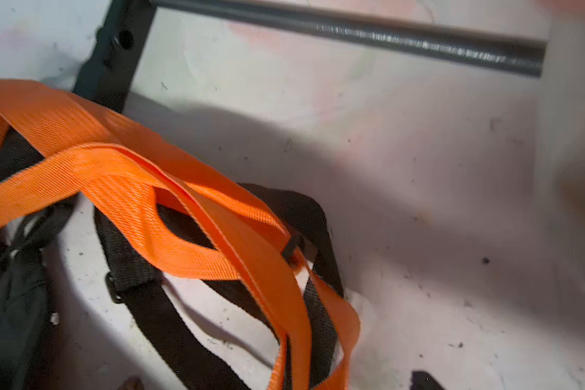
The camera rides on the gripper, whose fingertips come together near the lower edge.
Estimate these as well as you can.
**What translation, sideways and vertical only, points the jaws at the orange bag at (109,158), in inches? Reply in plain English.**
Pointing the fingers straight at the orange bag at (109,158) calls for a shift of 3.5 inches left and 0.4 inches up.

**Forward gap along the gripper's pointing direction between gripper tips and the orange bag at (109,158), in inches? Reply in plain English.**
The forward distance from the fingertips along the approach axis to the orange bag at (109,158) is 4.8 inches.

